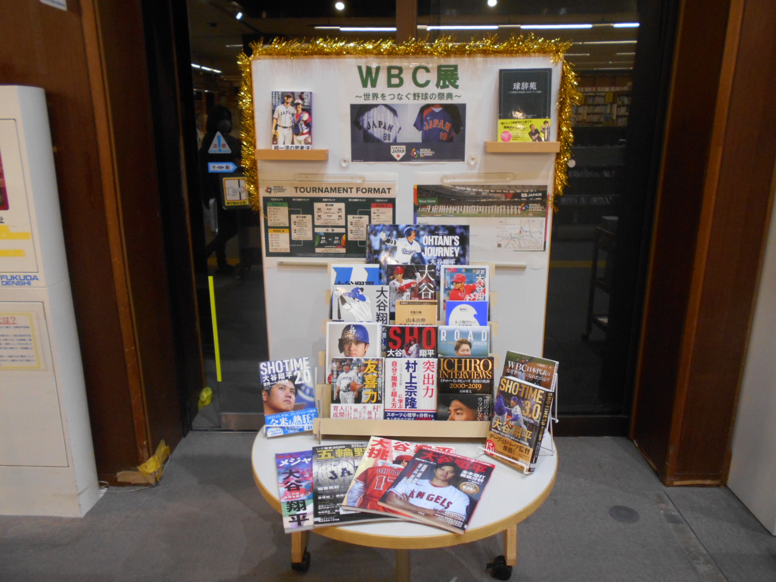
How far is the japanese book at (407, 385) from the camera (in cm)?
143.2
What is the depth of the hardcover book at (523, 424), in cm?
139.6
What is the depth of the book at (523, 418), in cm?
139.6
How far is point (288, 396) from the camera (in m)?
1.475
